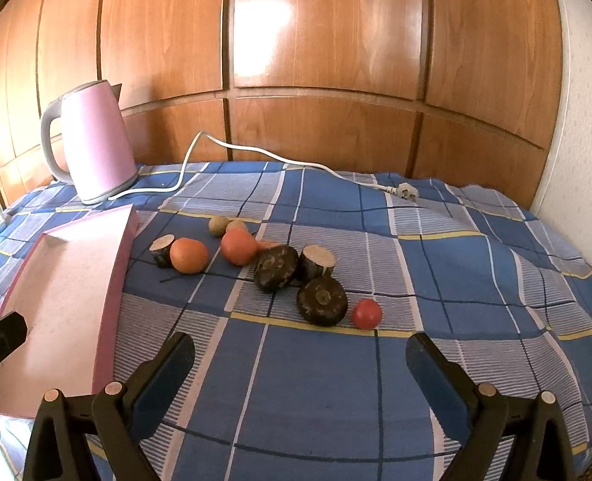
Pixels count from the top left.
<question>Point (214, 370) and point (364, 230): which one is nearer to the camera?
(A) point (364, 230)
(B) point (214, 370)</question>
<answer>B</answer>
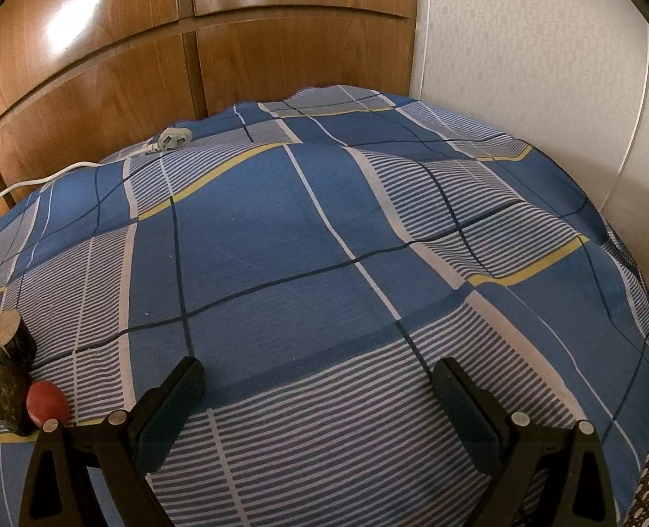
<question>Point (321, 321) and point (464, 236): which one is nearer to the camera?
(A) point (321, 321)
(B) point (464, 236)</question>
<answer>A</answer>
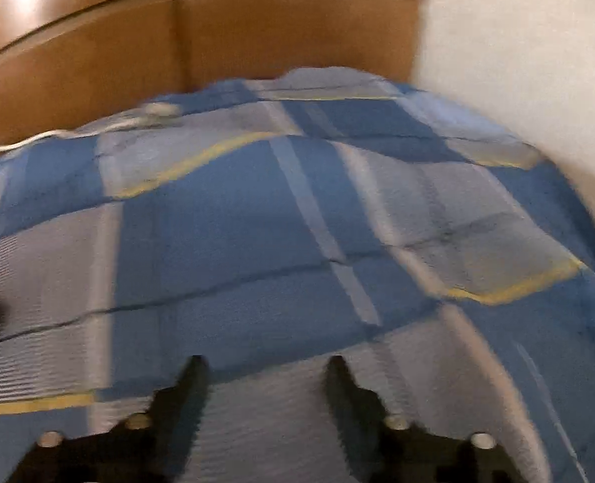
<question>Point (120, 145) and point (259, 129): which one is nearer to the camera?
(A) point (259, 129)
(B) point (120, 145)</question>
<answer>B</answer>
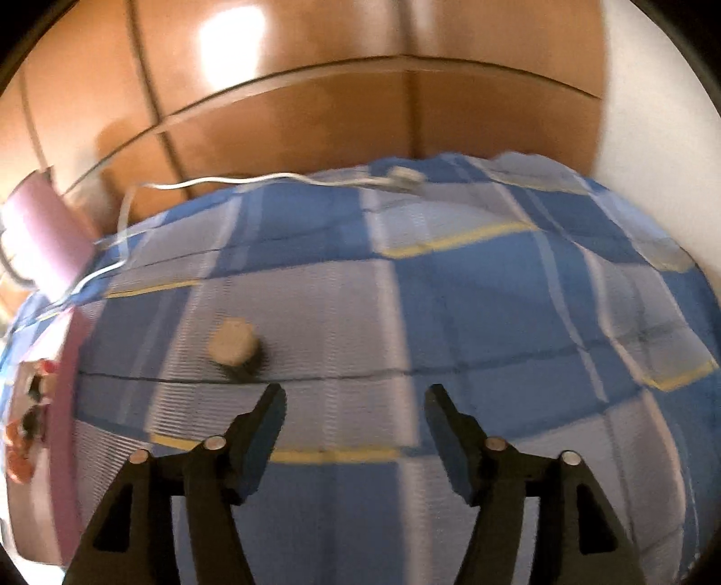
<question>Point (339, 521) and point (540, 209): which one is nearer to the camera?
(A) point (540, 209)
(B) point (339, 521)</question>
<answer>B</answer>
